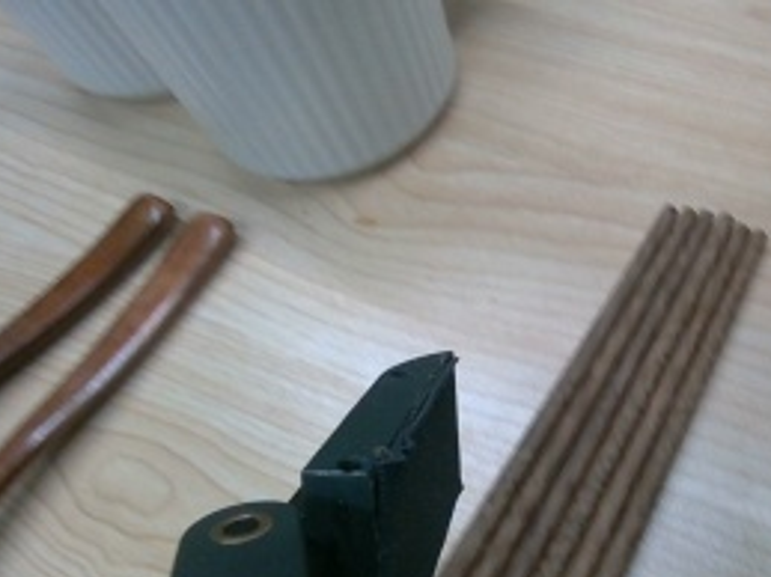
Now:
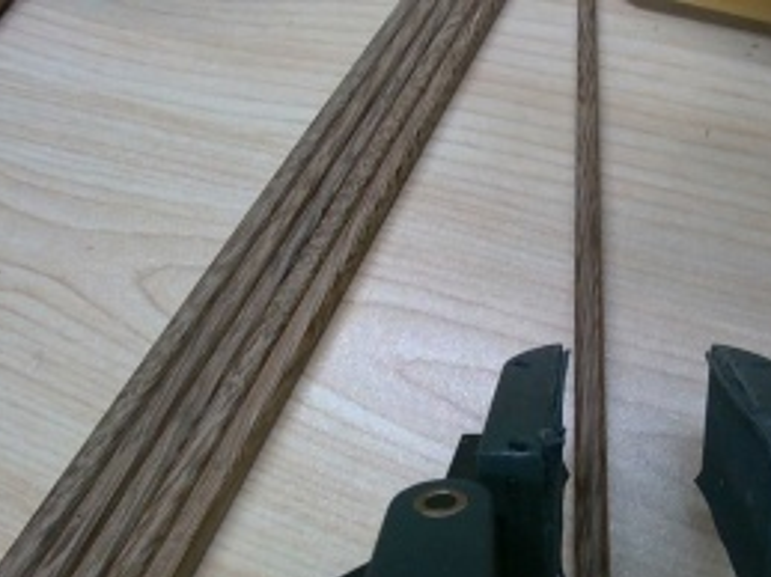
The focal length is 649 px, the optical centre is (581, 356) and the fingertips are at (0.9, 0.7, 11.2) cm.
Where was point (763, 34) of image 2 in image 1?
out of view
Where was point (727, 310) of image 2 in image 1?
out of view
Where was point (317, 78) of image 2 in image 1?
[528, 368]
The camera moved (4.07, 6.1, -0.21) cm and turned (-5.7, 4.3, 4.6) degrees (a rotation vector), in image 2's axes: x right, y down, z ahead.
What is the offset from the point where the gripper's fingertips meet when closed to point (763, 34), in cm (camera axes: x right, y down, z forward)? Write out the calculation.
Match in image 1: out of view, so can't triangulate
Depth by eye ≈ 16.2 cm
Right of the camera = (x − centre x) × depth ÷ focal length = (763 − 581) × 16.2 ÷ 649 = 4.5 cm
Down from the camera = (y − centre y) × depth ÷ focal length = (34 − 356) × 16.2 ÷ 649 = -8.0 cm
Offset = (right, down, depth) − fingertips = (4.5, -8.0, 16.2) − (0.9, 0.7, 11.2) = (3.6, -8.7, 5.0) cm
Is that point where the fingertips would close? no
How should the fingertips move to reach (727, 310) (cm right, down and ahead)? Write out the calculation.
Match in image 1: out of view, so can't triangulate
Depth by eye ≈ 13.4 cm
Right of the camera = (x − centre x) × depth ÷ focal length = (727 − 581) × 13.4 ÷ 649 = 3.0 cm
Down from the camera = (y − centre y) × depth ÷ focal length = (310 − 356) × 13.4 ÷ 649 = -0.9 cm
Offset = (right, down, depth) − fingertips = (3.0, -0.9, 13.4) − (0.9, 0.7, 11.2) = (2.1, -1.6, 2.2) cm
Is that point where the fingertips would close? no
